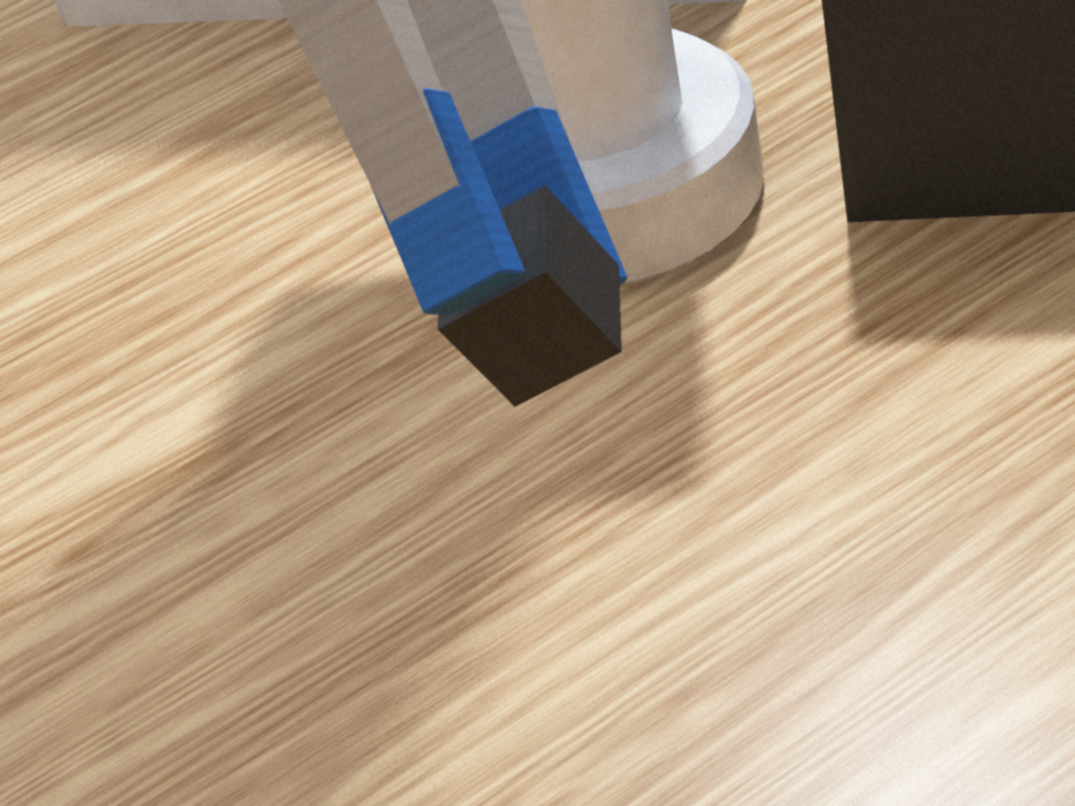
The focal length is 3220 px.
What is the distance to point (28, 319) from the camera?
0.996 metres

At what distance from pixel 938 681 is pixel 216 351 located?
0.267m

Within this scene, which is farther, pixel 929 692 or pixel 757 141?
pixel 757 141

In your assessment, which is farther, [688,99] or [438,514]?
[688,99]

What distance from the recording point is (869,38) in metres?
0.928

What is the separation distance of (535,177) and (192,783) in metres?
0.296

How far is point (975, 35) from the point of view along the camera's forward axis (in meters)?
0.923

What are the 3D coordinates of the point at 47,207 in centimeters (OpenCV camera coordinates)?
(-15.9, -6.3, 104.5)

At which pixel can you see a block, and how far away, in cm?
(543, 305), 54.3 cm

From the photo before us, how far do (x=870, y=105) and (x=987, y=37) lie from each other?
41mm

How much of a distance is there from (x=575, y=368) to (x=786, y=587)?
0.994ft

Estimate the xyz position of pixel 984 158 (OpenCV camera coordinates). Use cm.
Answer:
(13.2, -7.2, 94.9)

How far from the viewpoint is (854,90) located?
3.084ft

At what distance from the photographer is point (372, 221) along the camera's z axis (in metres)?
1.009

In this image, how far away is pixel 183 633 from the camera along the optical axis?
868 mm

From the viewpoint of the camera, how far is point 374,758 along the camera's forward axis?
81.9cm

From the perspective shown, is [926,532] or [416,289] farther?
[926,532]

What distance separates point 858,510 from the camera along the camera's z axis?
865 mm
